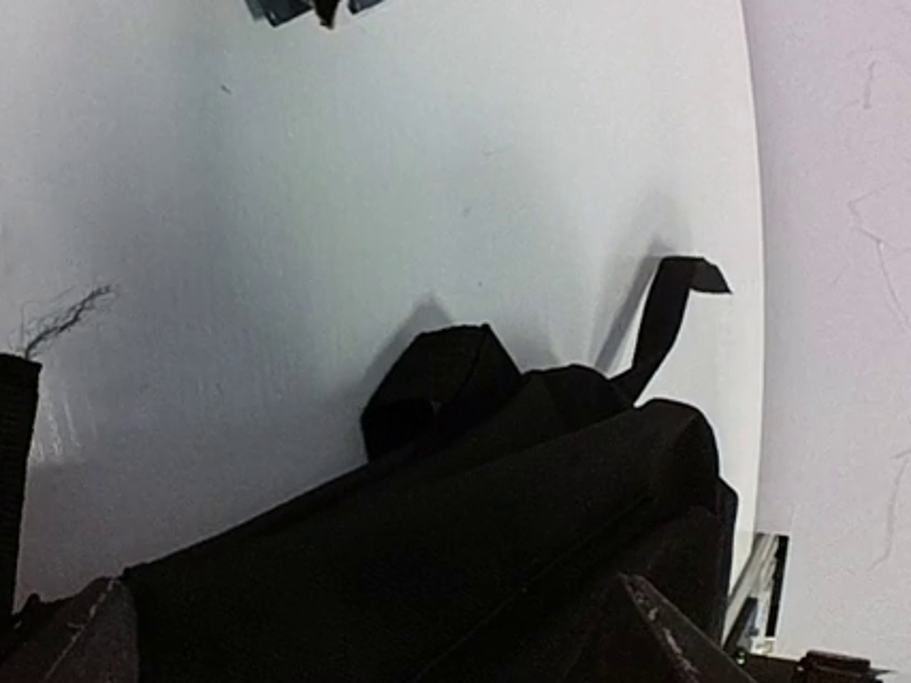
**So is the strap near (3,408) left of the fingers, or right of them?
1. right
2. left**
2. left

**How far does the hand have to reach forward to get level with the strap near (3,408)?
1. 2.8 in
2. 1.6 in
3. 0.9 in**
3. 0.9 in

